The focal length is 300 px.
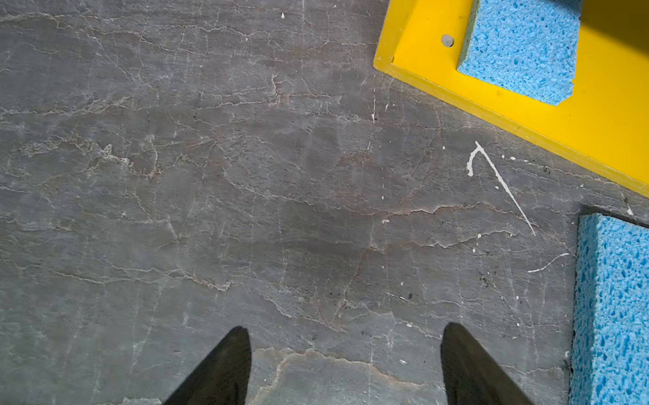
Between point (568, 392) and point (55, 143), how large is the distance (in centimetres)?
34.3

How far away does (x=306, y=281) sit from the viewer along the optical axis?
0.599 feet

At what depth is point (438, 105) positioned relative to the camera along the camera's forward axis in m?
0.20

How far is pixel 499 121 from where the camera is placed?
0.20 metres

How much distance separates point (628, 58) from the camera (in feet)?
0.66

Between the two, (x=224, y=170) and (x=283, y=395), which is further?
(x=224, y=170)

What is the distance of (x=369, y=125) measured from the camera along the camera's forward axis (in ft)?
0.66

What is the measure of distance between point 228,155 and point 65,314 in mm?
118

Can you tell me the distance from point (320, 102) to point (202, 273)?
12.6 centimetres

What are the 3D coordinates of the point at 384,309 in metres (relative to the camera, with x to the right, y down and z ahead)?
(0.037, 0.059, 0.180)

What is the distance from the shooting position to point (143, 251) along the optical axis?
0.18 metres

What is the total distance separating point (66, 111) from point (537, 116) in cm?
31.4

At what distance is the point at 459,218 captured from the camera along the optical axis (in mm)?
190

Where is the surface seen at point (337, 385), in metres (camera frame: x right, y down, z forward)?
(0.008, 0.095, 0.173)

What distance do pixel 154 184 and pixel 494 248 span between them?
0.22 m

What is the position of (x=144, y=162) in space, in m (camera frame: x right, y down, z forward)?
(-0.112, -0.025, 0.194)

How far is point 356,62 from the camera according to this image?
21.0cm

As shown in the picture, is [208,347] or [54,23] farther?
[54,23]

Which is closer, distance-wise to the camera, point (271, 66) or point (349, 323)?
point (349, 323)

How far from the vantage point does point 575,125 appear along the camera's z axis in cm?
19.1

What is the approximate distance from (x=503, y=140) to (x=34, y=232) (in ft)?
0.99
